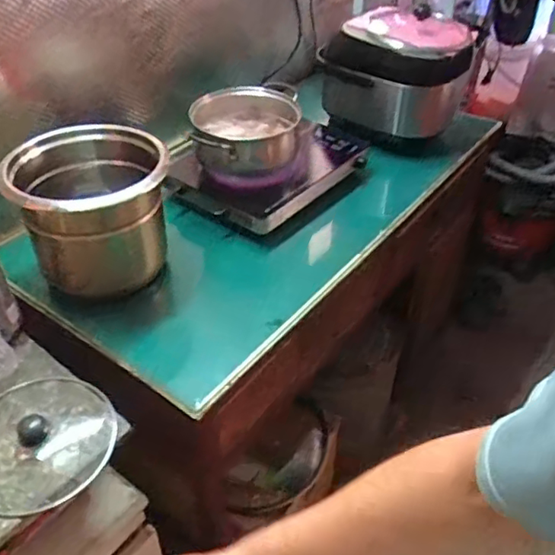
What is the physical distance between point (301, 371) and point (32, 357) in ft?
1.95

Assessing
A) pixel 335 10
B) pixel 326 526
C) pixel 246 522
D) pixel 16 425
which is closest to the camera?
pixel 326 526

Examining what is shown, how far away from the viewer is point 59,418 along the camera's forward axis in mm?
897

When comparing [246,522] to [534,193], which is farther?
[534,193]

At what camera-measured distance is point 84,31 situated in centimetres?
126.9

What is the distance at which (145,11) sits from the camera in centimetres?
136.7

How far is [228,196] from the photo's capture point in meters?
1.35

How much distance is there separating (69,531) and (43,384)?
23.5 centimetres

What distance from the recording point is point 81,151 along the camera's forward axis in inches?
42.31

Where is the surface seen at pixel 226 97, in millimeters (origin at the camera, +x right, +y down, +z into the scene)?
(-119, -419, 1354)

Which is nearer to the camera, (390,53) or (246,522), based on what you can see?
(246,522)

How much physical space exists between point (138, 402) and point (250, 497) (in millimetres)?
325

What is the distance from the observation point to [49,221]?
0.93 meters

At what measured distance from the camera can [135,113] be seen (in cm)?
155.6

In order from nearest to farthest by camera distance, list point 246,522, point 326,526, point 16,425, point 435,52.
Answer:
1. point 326,526
2. point 16,425
3. point 246,522
4. point 435,52

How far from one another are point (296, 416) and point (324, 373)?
0.13m

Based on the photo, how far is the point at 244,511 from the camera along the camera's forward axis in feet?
4.20

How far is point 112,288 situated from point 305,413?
22.97 inches

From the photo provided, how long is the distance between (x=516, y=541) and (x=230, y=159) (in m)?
0.94

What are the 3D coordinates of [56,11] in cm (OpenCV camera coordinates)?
(-44.4, -53.5, 116.3)

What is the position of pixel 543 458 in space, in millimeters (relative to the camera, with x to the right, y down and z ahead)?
(157, 107, 353)

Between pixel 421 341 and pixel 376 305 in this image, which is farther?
pixel 421 341

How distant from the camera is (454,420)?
1.99m
